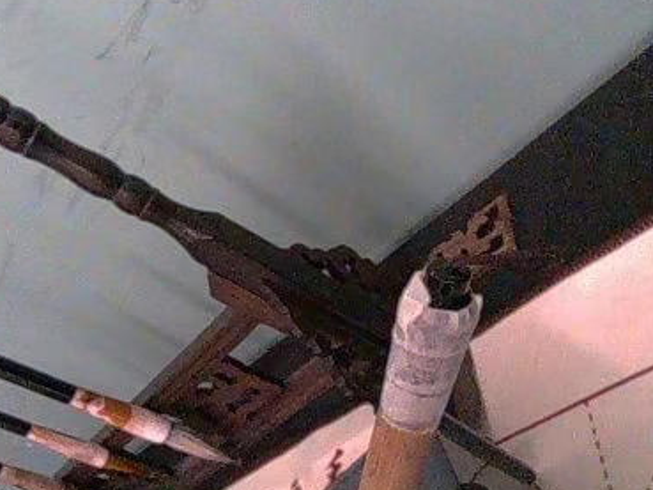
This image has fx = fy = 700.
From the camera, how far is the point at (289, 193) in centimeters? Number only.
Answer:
38
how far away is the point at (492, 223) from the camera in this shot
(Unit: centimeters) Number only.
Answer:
34
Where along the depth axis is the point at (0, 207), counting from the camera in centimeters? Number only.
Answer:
38
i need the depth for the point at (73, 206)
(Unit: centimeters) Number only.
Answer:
38
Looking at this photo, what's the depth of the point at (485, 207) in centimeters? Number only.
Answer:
34
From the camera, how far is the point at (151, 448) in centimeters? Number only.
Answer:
35
